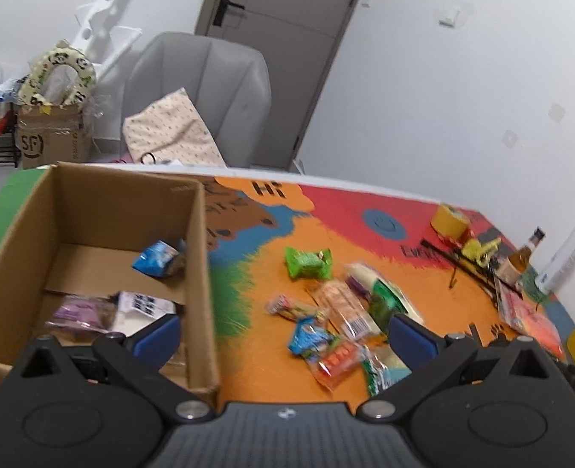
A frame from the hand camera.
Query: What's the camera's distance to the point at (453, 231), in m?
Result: 0.596
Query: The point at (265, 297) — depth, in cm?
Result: 34.0
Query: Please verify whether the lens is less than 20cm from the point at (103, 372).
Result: Yes
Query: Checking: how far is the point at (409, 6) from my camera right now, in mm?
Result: 1170
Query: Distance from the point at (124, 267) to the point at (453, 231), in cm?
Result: 59.6
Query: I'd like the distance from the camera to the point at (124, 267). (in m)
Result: 0.291
